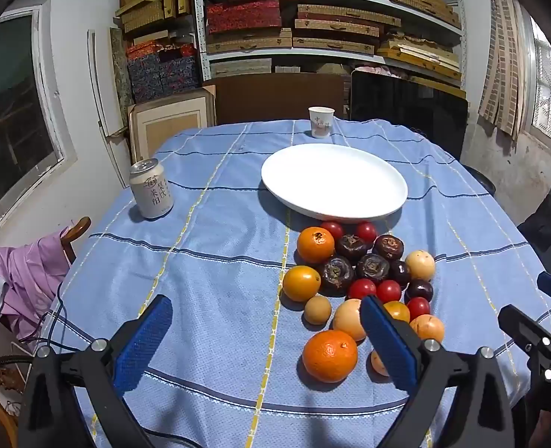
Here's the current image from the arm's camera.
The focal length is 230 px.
- farther from camera: pixel (151, 338) or pixel (205, 232)?
Options: pixel (151, 338) | pixel (205, 232)
- pixel (205, 232)
- Which is the more faraway one, pixel (257, 150) or pixel (300, 258)?
Options: pixel (300, 258) | pixel (257, 150)
- pixel (257, 150)
- Pixel (175, 330) or pixel (336, 109), farther from camera?
Options: pixel (175, 330) | pixel (336, 109)
- pixel (336, 109)
- Does the gap between the lens and pixel (344, 167) exceed 38 inches?
Options: Yes | No
- No
